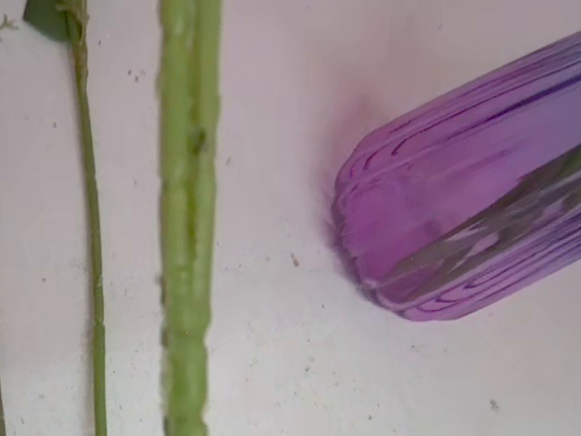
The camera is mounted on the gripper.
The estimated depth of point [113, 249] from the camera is 11.0 in.
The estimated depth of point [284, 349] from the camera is 12.4 in.
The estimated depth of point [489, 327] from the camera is 15.7 in.
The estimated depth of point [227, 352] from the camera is 11.6 in.
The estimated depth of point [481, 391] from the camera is 14.9 in.
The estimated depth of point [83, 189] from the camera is 11.1 in.
